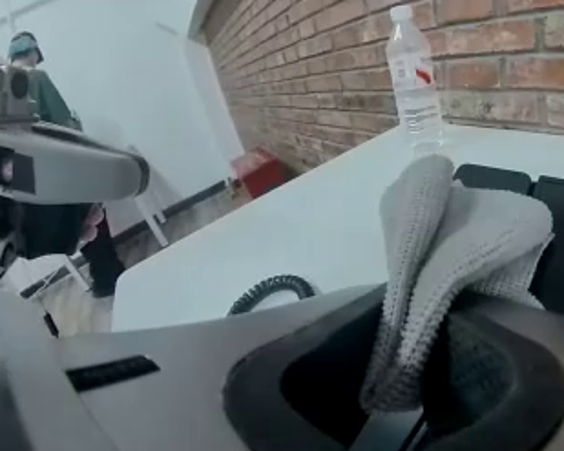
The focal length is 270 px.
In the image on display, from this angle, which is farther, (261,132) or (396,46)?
(261,132)

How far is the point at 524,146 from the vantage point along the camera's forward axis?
26.8 cm

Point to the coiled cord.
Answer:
[265,293]

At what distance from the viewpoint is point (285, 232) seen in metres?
0.355

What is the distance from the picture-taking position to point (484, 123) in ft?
1.171

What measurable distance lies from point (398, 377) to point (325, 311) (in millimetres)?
35

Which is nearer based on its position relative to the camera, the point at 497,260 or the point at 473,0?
the point at 497,260

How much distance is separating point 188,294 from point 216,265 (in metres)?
0.047

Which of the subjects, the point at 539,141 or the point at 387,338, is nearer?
the point at 387,338

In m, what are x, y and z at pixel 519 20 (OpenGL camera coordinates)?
(0.303, 0.274, -0.206)

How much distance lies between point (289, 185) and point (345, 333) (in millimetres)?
401

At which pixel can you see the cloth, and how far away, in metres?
(448,232), 0.090 metres

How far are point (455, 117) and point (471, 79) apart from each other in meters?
0.089

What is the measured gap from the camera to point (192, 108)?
8.246 ft

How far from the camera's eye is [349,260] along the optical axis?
26.9 cm

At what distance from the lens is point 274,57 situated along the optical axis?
1034 millimetres

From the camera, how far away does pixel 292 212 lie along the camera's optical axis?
1.283 ft

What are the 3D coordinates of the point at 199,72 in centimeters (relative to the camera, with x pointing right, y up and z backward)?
(-82.6, 129.7, -237.7)

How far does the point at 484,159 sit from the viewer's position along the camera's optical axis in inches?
11.51
